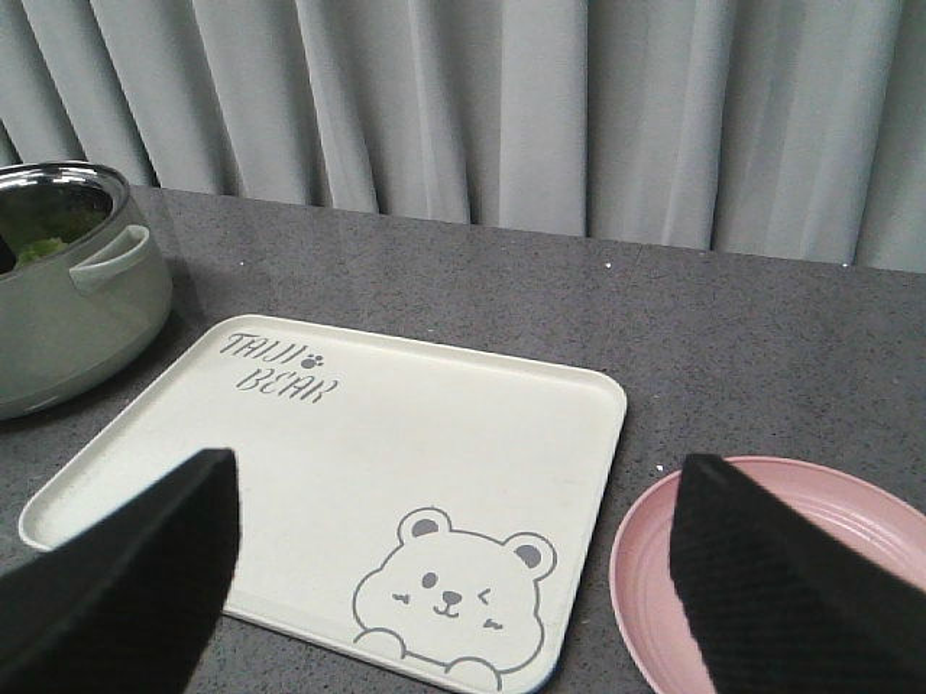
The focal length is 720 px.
Operator: Would a move to the left bring the gripper in line with the tray @ 423,480?
Robot: Yes
Operator: Would the gripper have to move left or right to meet the plate @ 857,512?
Robot: Right
Operator: how far is the plate @ 857,512 off the gripper line vertically in the hand cam
[meters]
Robot: Down: 0.188 m
Operator: From the fingertips, how far forward (along the gripper axis) is the plate @ 857,512, in meters?
Robot: Around 0.259 m
Operator: How far must the end effector move forward until its tips are level with the tray @ 423,480, in meters?
Robot: Around 0.329 m
